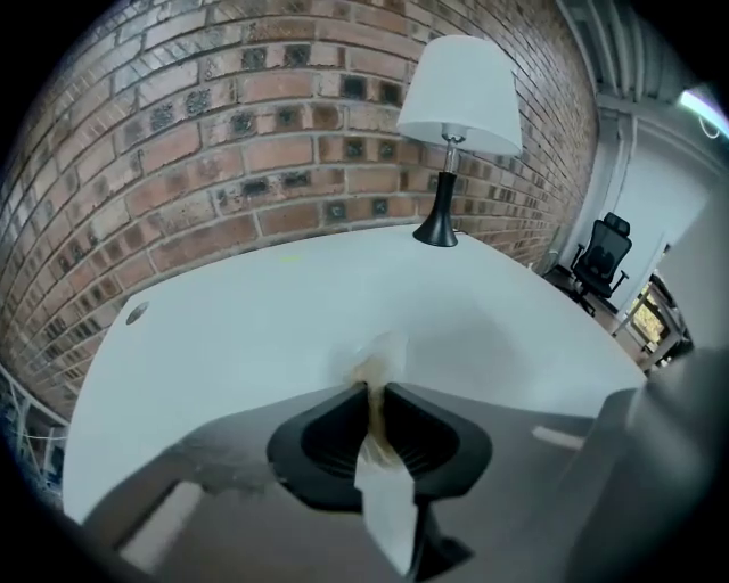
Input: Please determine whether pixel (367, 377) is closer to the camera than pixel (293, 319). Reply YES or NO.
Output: YES
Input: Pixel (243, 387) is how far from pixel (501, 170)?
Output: The distance is about 0.815 m.
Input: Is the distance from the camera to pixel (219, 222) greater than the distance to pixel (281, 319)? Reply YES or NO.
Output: YES
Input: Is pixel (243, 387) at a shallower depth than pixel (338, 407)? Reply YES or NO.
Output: NO
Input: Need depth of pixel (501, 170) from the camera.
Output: The depth is 0.421 m.
